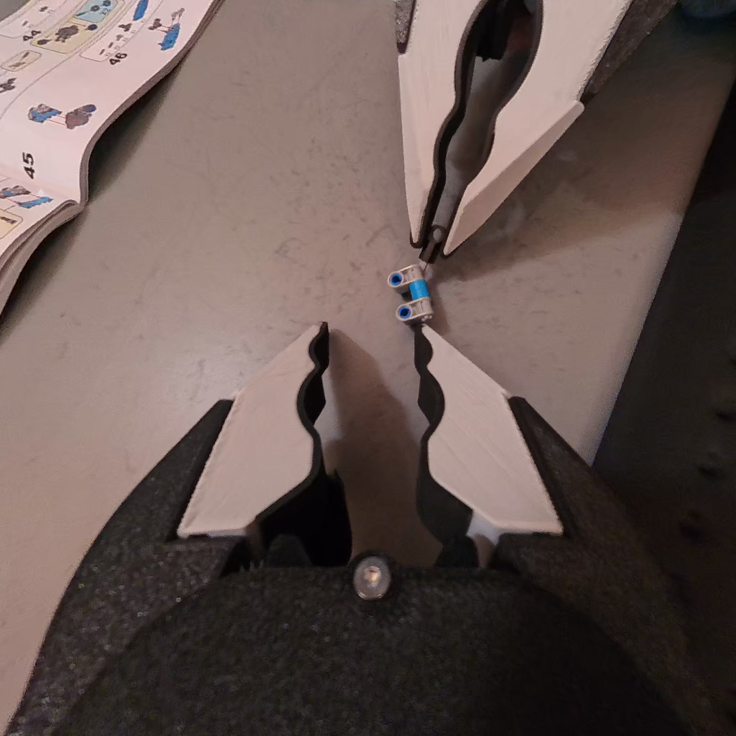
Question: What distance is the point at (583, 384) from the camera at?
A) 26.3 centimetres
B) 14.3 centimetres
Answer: B

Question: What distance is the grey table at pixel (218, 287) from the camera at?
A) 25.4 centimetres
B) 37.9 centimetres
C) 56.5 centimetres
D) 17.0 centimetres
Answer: D

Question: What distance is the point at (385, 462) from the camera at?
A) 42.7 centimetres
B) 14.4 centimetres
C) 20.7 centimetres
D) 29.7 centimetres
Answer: B

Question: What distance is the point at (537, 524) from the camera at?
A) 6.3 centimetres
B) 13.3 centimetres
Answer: A

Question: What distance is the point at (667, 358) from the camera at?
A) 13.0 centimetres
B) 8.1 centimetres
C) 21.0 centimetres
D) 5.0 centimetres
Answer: A

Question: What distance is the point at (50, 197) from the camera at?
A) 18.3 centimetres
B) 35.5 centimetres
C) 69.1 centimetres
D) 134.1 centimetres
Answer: A

